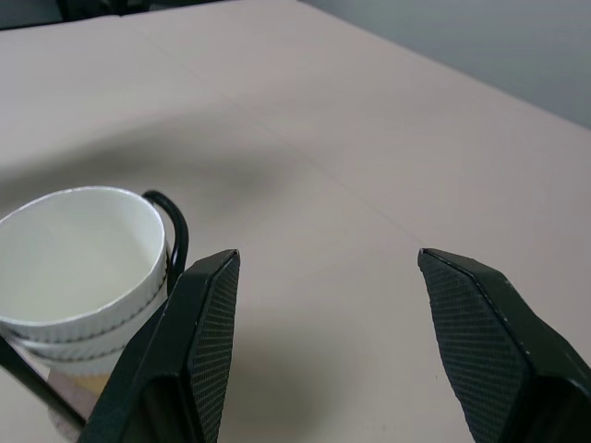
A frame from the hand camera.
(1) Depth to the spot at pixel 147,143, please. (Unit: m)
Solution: Approximately 0.41m.
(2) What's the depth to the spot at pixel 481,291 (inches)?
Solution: Approximately 3in.
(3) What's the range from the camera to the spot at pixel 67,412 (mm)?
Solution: Approximately 158mm.
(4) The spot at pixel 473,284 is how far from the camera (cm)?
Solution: Approximately 7cm.
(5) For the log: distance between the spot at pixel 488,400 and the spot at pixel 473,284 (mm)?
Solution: Approximately 22mm.
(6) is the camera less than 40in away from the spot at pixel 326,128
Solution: Yes.
